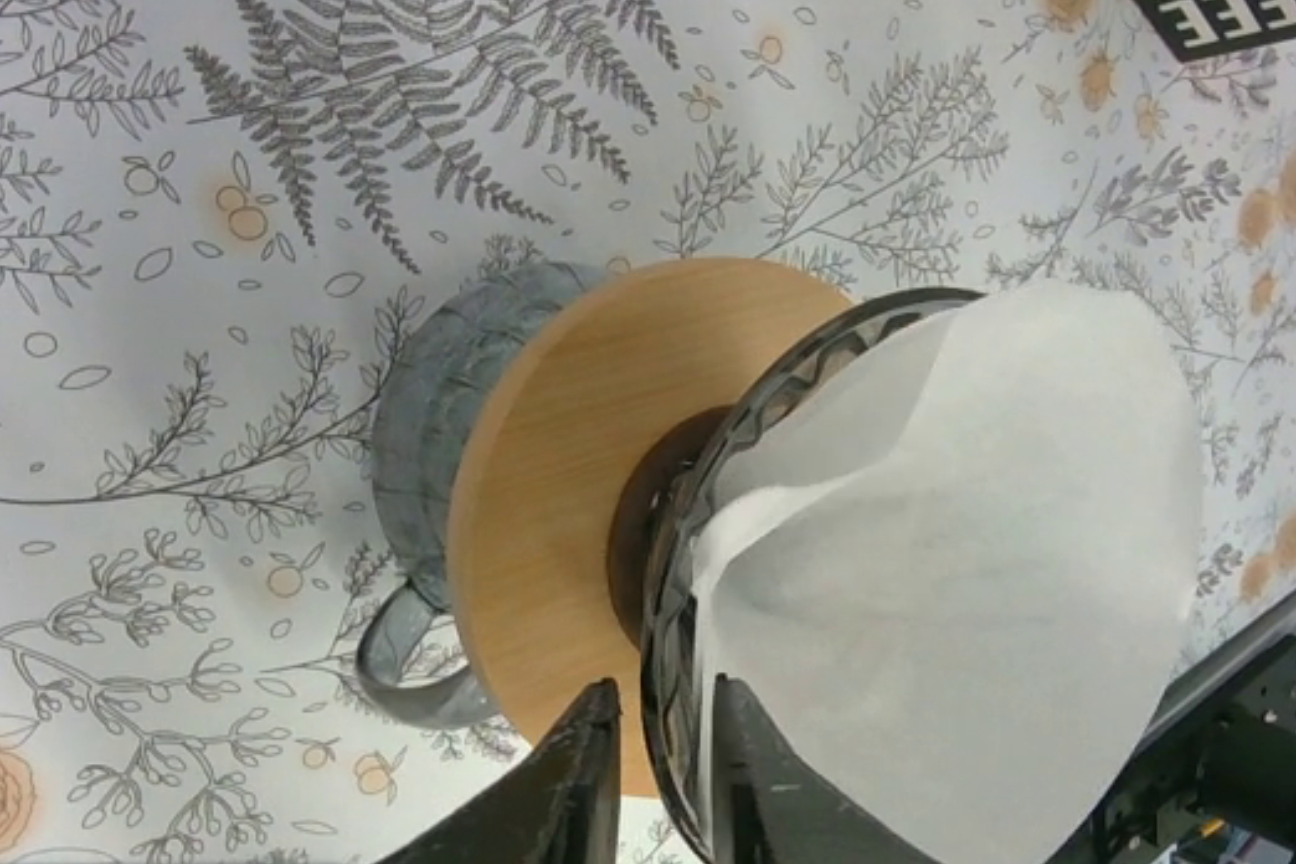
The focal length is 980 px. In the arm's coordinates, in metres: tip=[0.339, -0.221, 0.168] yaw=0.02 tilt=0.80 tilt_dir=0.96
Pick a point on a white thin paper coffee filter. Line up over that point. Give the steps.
White thin paper coffee filter: pixel (944, 569)
Where the gripper would land: (662, 707)
Error right in the image: about 0.060 m
Error up in the image: about 0.014 m
Image right, in the arm's axes = (cos(yaw), sin(yaw)) = (cos(0.02), sin(0.02)) = (1.000, 0.020)
Image up, in the arm's axes = (-sin(yaw), cos(yaw)) = (-0.020, 1.000)
Move = error right * image right + error up * image up = 0.060 * (1.000, 0.020) + 0.014 * (-0.020, 1.000) = (0.060, 0.015) m
Target = tip + move = (0.339, -0.221) + (0.060, 0.015) = (0.399, -0.206) m
Length of the move = sqrt(0.060^2 + 0.015^2) = 0.062 m
Lined up before moving (within 0.02 m)? 0.062 >= 0.02, so no
